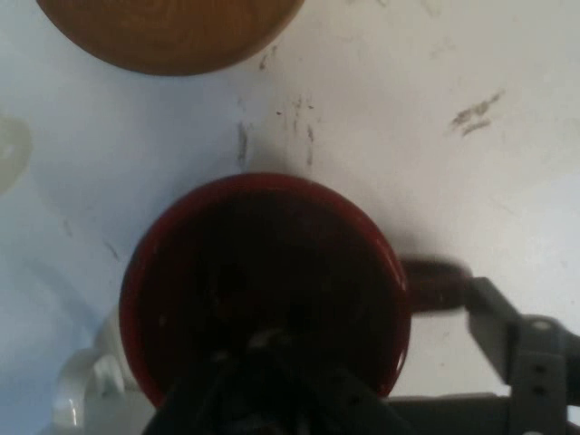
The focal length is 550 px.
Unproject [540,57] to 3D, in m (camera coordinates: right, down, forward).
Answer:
(0.114, -0.073, 0.252)

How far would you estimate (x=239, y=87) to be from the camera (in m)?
0.266

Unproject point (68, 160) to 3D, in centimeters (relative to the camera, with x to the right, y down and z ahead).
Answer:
(-11.1, -2.8, 27.7)

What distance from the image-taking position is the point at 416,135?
0.261 m

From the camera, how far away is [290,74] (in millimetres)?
263

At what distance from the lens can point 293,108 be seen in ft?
0.868

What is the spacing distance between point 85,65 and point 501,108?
20.0 centimetres

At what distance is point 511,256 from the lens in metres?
0.263

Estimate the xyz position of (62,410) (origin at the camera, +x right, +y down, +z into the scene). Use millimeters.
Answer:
(-90, 77, 218)

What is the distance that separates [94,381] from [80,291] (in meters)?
0.056

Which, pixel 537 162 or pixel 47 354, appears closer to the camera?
pixel 537 162

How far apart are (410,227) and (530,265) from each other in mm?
59

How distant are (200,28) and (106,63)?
0.172 feet

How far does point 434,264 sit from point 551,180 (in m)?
0.066

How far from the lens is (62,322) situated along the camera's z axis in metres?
0.285

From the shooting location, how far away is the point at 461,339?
0.882 feet

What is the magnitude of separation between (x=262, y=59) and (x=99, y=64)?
0.264 feet

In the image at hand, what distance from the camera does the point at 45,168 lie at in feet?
0.912

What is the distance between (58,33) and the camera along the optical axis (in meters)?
0.271
